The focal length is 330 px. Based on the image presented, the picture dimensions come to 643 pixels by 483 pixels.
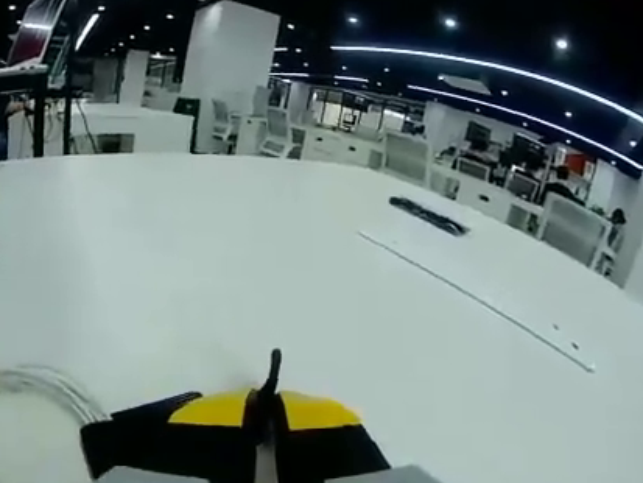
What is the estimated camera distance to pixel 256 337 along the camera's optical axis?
0.174 meters

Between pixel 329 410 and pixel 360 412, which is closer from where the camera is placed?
pixel 329 410

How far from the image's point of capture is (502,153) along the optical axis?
4.266 m

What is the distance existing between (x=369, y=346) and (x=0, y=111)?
2.856 metres

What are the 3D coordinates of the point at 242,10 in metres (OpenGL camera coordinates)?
(-1.012, 3.461, -3.910)

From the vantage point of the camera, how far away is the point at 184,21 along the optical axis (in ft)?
14.102

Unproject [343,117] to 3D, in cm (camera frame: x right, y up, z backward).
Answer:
(43.6, 217.0, -551.7)

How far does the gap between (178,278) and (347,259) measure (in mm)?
163

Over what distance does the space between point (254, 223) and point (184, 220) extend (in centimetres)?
7.5

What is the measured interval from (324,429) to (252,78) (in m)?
5.043

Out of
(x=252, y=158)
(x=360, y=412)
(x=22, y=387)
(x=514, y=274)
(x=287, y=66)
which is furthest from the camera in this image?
(x=287, y=66)

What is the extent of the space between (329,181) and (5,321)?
0.627 meters

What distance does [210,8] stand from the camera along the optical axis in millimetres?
3840

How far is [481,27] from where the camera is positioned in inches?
125.33

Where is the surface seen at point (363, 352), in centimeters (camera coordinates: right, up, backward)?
(2.6, -6.5, -18.6)

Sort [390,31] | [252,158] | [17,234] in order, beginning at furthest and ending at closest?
1. [390,31]
2. [252,158]
3. [17,234]

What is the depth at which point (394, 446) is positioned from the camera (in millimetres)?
126

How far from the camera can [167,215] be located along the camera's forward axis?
303mm

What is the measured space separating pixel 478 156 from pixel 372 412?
4318mm

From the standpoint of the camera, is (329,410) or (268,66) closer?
(329,410)

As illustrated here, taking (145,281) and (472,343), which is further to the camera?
(472,343)

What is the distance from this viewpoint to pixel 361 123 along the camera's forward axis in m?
5.661

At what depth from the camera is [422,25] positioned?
3805mm
